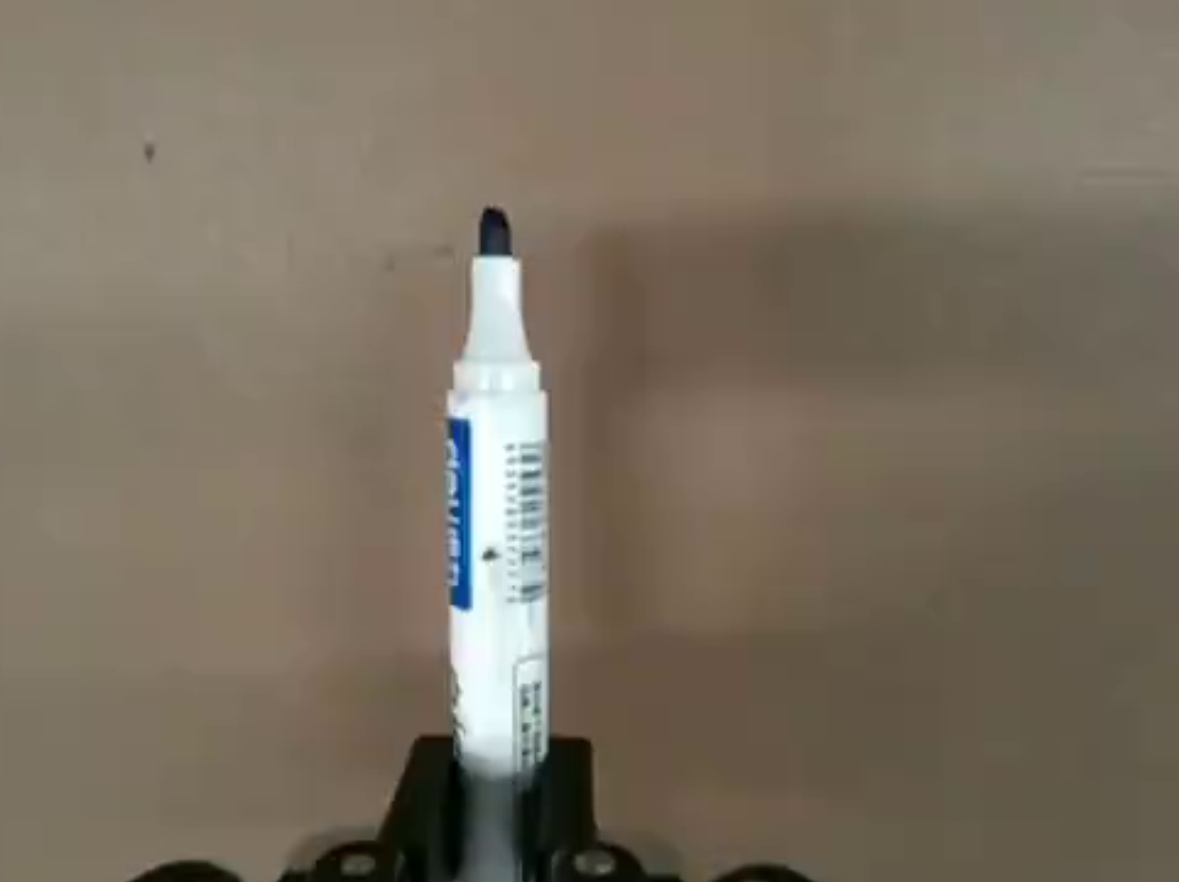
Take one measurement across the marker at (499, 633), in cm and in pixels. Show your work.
Physical size ≈ 1.4 cm
Edge pixels: (449, 633), (547, 633)
Size in the image = 547 - 449 = 98 px
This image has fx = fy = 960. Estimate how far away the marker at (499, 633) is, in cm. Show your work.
Distance from the camera = focal length * physical size / size in the image = 960 * 1.4 / 98 = 13.7 cm
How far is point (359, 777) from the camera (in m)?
0.197
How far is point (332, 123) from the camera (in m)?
0.170
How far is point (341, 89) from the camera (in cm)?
16.9
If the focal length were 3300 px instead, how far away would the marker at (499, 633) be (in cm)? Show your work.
Distance from the camera = focal length * physical size / size in the image = 3300 * 1.4 / 98 = 47.1 cm
